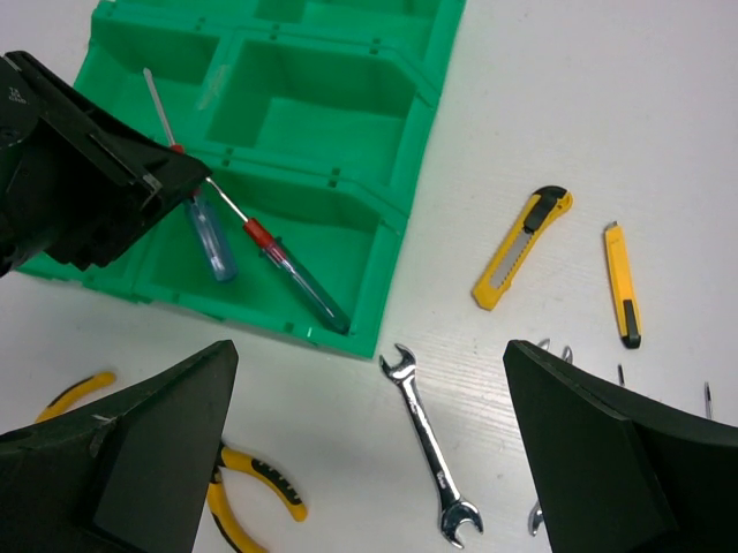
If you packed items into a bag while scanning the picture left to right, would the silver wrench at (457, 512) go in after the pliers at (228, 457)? Yes
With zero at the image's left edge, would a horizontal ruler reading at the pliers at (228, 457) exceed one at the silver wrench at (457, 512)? No
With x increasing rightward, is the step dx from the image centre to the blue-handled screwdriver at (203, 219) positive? No
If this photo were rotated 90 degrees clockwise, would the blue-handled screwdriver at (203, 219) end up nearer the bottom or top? Top
